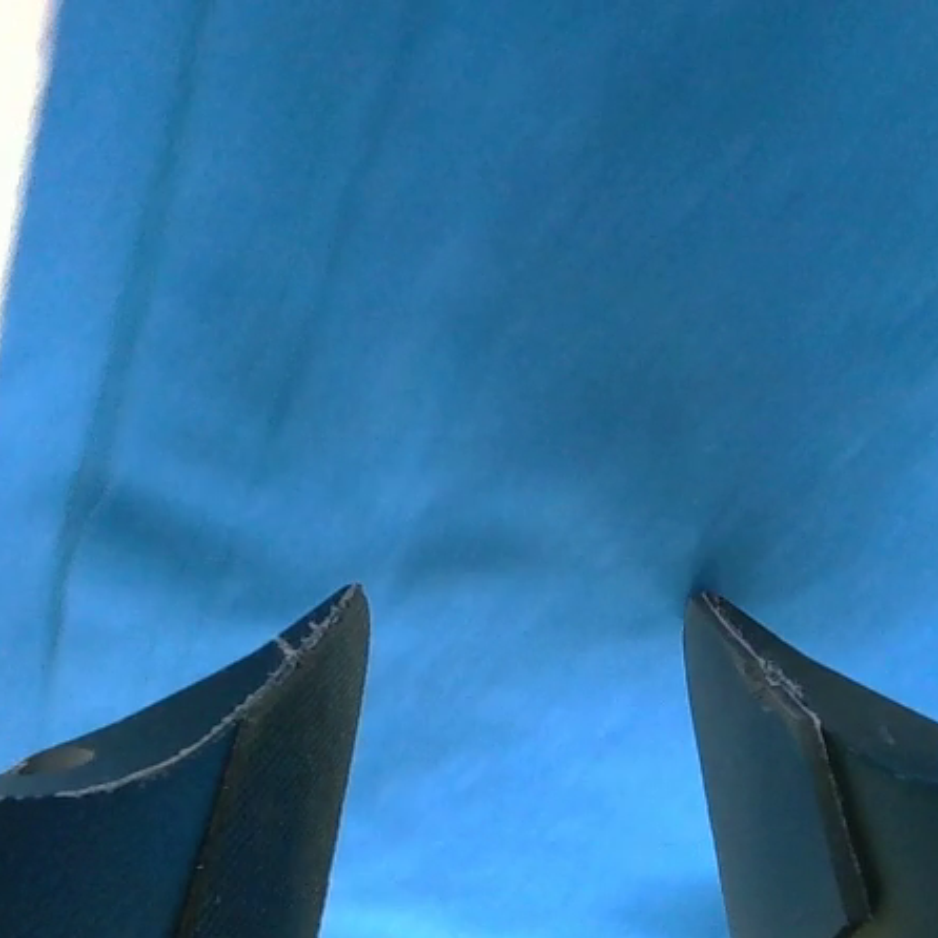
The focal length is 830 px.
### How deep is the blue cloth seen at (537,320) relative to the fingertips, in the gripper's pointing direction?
30 millimetres or so.

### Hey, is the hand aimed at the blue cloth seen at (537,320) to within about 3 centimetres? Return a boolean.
False

